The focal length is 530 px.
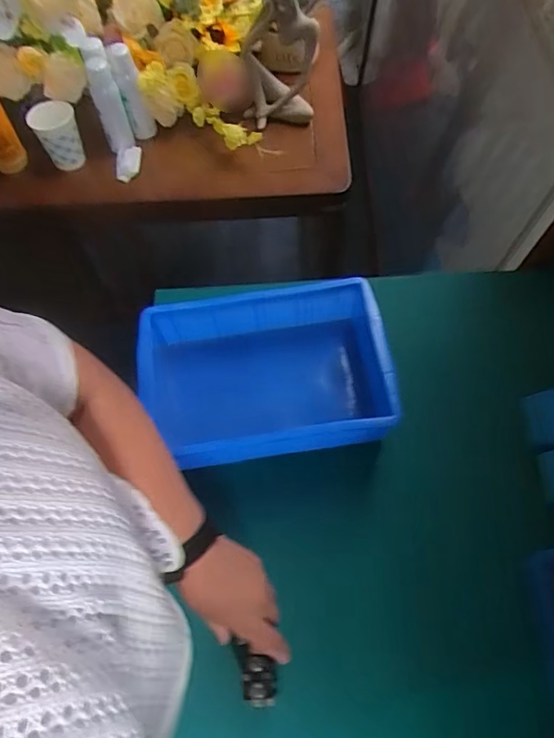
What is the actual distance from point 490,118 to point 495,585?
1372 mm

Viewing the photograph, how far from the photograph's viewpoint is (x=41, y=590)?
264 mm

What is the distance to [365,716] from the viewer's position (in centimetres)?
52.3

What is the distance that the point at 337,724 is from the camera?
20.64 inches

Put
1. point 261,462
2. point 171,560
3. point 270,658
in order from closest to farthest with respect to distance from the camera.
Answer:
point 171,560 < point 270,658 < point 261,462

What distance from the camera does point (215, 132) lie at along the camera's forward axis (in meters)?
0.956

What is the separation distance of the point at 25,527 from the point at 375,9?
2.588 meters

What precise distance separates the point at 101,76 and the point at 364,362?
2.170 feet

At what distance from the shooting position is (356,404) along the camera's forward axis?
0.674 m

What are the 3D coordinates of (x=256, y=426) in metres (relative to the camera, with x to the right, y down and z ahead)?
(-0.027, 0.074, 0.682)

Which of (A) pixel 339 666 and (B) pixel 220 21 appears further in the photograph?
(B) pixel 220 21

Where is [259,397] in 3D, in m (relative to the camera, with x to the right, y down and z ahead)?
(-0.023, 0.038, 0.696)

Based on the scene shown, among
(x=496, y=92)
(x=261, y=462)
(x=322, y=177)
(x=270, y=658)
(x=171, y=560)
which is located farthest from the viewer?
(x=496, y=92)

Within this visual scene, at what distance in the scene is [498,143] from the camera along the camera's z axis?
1506mm

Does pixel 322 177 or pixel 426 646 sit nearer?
pixel 426 646

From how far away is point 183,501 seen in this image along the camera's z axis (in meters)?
0.481

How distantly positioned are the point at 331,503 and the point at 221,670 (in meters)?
0.211

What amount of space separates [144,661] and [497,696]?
350mm

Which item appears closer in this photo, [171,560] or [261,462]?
[171,560]

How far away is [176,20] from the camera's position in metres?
0.946

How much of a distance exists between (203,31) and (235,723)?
1.048m

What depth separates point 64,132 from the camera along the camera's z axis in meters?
0.896

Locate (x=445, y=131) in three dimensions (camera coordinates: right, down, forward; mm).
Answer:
(520, -731, 1639)
